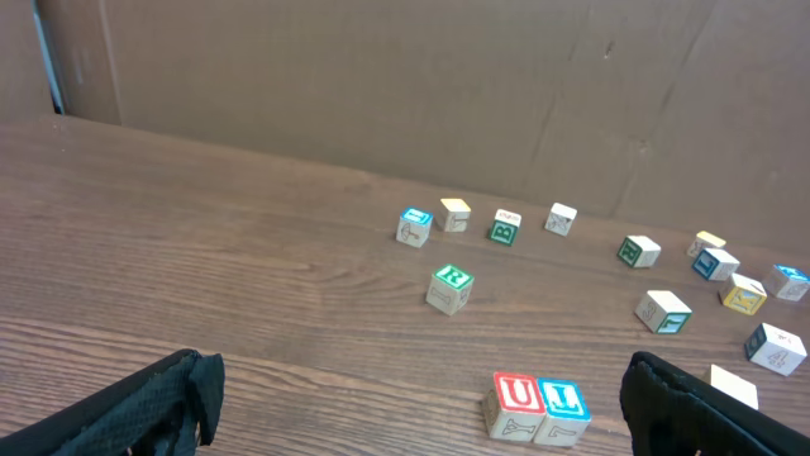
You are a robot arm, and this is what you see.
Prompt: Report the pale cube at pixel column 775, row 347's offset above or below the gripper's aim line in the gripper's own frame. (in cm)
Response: down by 18.8 cm

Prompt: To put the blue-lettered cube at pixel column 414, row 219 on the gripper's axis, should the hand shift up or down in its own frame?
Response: down

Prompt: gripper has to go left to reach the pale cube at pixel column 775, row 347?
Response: no

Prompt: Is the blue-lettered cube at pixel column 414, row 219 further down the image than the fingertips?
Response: no

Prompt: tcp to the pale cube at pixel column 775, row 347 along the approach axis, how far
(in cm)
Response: about 21.7 cm

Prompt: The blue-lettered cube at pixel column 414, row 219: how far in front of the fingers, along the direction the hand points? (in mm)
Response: about 338 mm

